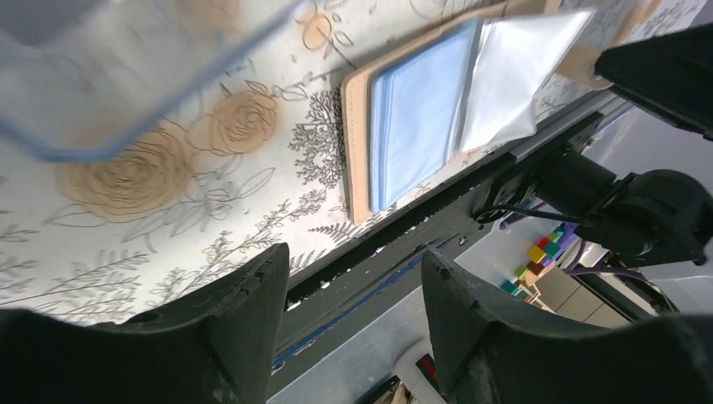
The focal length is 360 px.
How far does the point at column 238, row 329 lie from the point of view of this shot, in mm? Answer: 86
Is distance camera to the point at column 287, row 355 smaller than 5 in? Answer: No.
